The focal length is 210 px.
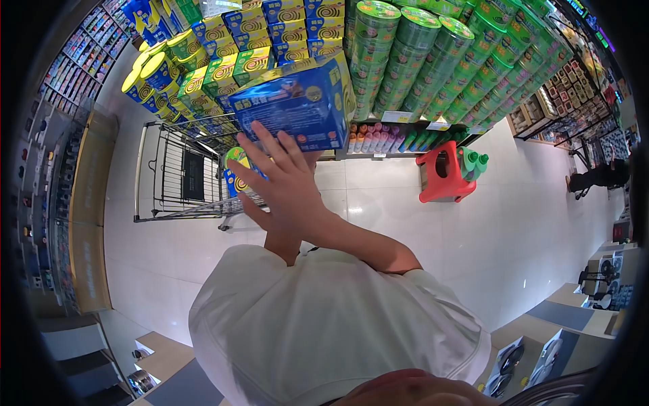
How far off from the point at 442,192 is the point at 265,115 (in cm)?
140.4

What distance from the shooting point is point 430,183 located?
1.344 metres

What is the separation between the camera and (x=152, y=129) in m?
0.710

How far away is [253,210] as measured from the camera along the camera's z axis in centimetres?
26.5

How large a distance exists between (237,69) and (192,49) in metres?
0.233

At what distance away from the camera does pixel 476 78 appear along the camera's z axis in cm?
62.6

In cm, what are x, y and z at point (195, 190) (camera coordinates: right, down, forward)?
(-67.9, -2.0, 90.2)

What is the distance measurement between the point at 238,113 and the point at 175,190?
2.733ft

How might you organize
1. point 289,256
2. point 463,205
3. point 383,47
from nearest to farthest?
point 289,256 → point 383,47 → point 463,205

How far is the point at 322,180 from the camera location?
5.004 feet

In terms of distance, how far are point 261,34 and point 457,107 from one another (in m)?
0.964

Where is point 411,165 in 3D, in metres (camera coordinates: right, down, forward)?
(0.681, -0.243, 1.630)

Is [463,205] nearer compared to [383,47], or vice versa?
[383,47]

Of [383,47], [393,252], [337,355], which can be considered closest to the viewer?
[337,355]

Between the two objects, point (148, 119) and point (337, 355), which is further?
point (148, 119)

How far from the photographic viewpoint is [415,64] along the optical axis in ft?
1.886

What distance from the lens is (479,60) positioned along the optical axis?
503 millimetres

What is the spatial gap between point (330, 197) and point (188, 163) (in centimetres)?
98.3

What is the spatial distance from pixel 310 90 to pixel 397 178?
1493mm

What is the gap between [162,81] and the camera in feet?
1.757

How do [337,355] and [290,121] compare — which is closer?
[337,355]

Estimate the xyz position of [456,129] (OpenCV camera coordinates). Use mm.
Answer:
(901, -462, 1224)

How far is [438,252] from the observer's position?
58.82 inches
